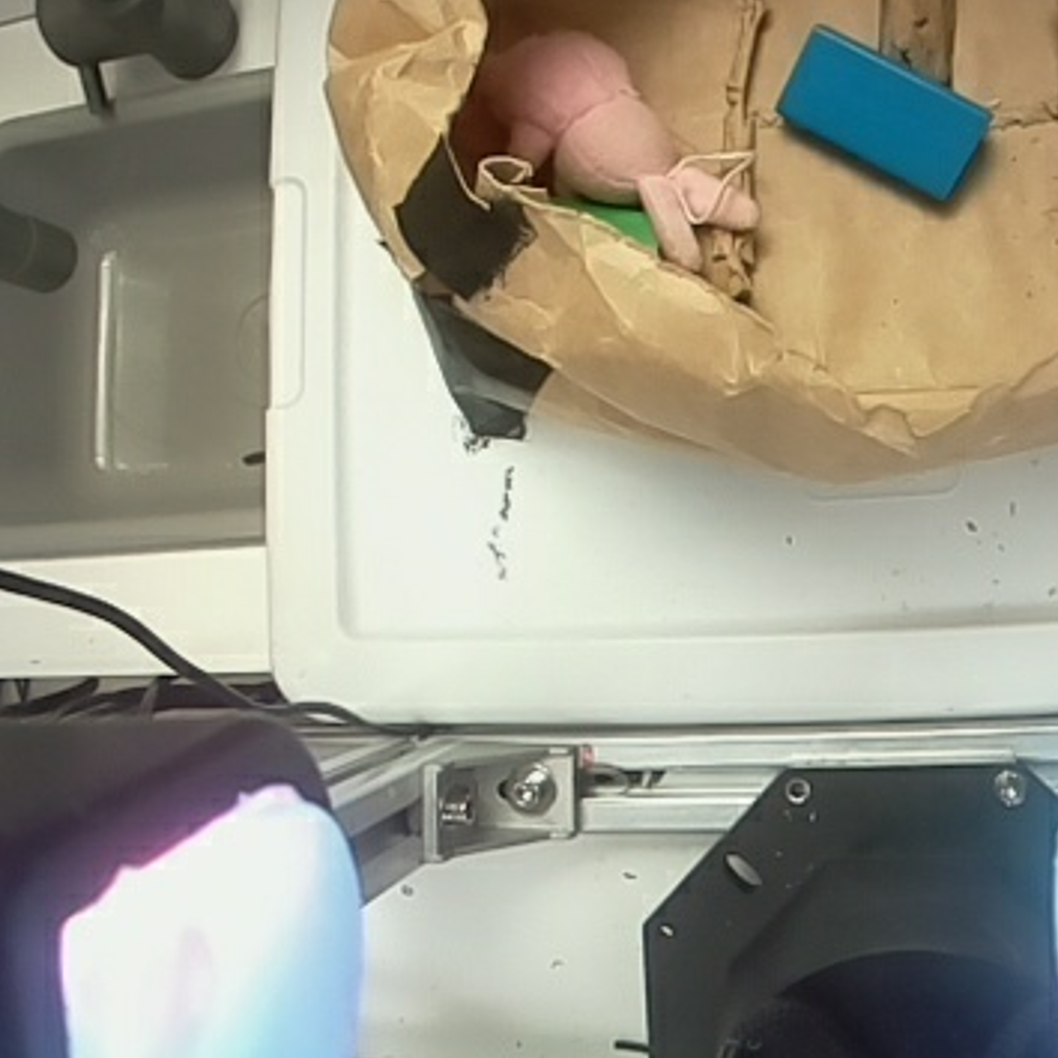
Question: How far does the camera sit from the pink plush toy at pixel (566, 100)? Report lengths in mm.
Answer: About 297mm

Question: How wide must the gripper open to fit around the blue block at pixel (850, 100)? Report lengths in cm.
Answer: About 3cm

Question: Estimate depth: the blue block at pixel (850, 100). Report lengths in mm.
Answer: About 299mm

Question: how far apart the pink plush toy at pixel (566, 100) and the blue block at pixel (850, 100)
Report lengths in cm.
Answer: About 9cm

